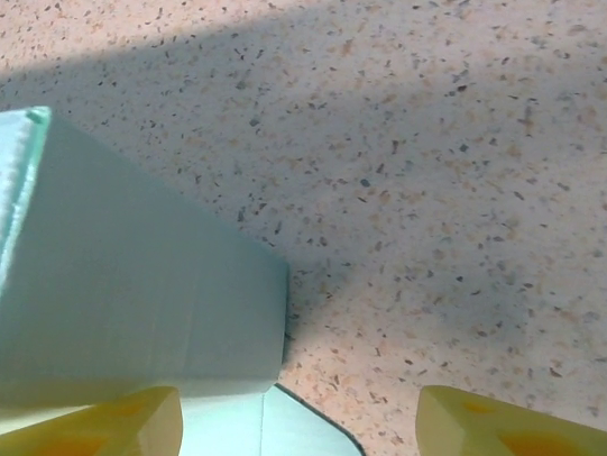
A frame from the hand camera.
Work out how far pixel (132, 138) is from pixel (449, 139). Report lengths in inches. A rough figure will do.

5

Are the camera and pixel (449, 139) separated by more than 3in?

Yep

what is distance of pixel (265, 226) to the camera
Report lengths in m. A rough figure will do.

0.16

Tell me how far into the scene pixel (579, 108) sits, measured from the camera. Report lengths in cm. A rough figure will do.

13

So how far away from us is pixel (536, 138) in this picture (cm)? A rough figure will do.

14

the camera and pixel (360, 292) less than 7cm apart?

Nope

